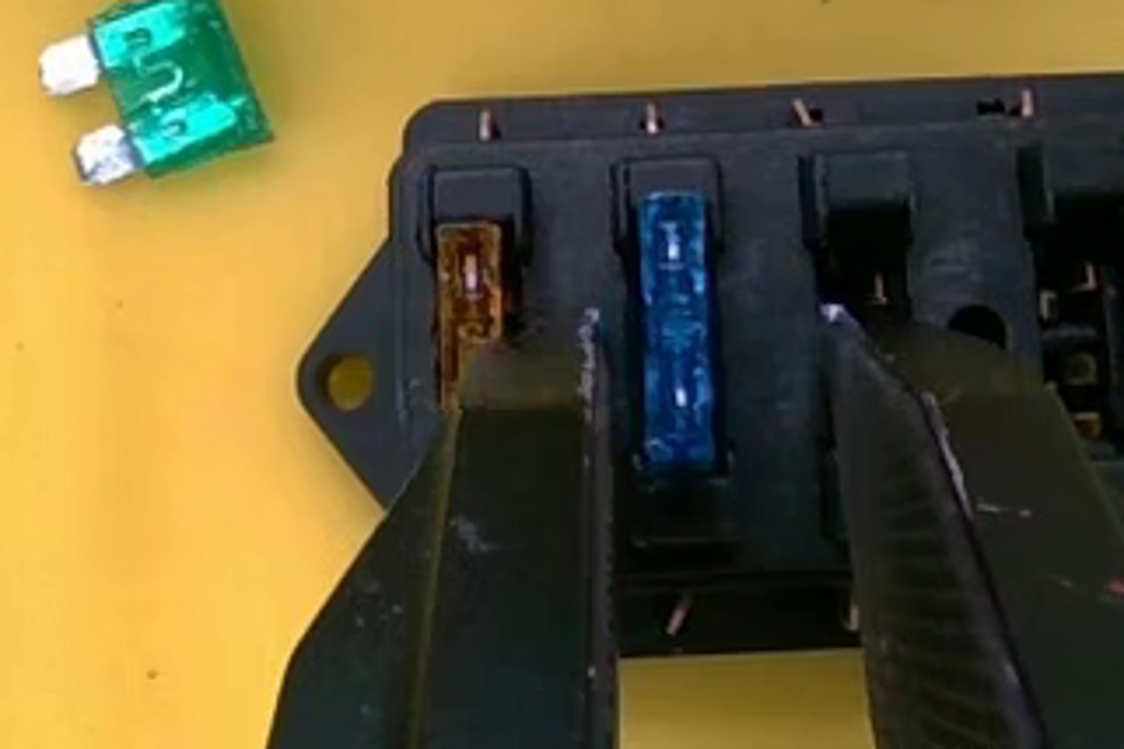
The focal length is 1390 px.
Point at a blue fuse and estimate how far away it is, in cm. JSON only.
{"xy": [674, 222], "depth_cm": 10.5}
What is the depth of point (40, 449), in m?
0.124
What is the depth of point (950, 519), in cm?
6.9
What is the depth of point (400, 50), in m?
0.131
